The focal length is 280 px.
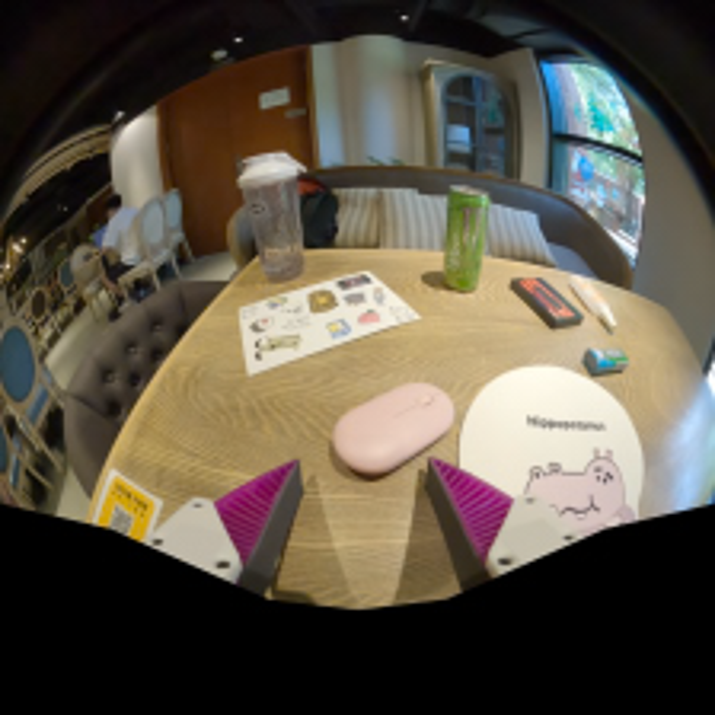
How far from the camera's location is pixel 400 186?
4.117 ft

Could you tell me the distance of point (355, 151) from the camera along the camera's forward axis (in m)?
2.227

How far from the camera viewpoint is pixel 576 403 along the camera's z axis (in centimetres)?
21.8

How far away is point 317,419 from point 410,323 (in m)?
0.166

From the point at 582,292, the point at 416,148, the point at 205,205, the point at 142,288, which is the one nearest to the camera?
the point at 582,292

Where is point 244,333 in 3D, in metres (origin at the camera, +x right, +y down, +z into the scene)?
(-0.149, -0.030, 0.344)

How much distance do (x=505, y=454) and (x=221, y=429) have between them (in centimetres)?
25.3

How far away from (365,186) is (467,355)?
136.2cm

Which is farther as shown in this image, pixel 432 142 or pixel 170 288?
pixel 432 142

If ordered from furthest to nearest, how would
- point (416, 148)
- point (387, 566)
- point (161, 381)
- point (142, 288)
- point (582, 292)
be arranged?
point (142, 288)
point (416, 148)
point (582, 292)
point (161, 381)
point (387, 566)

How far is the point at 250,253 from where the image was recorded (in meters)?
1.166

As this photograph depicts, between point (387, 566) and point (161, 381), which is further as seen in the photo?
point (161, 381)

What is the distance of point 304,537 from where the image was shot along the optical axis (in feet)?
0.536

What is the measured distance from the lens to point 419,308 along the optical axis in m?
0.358

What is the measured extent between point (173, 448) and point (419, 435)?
229mm

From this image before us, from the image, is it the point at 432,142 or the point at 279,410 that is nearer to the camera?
the point at 279,410

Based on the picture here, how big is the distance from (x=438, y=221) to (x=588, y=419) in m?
1.039

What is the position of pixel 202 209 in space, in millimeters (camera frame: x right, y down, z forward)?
(-1913, -1819, 2679)

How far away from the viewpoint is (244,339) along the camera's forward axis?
33.5 centimetres

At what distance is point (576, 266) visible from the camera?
3.000ft

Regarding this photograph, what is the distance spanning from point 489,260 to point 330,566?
53.4cm

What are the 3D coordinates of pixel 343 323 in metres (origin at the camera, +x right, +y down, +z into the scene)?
(-0.018, -0.040, 0.340)

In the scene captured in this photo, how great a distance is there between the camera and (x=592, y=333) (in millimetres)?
300
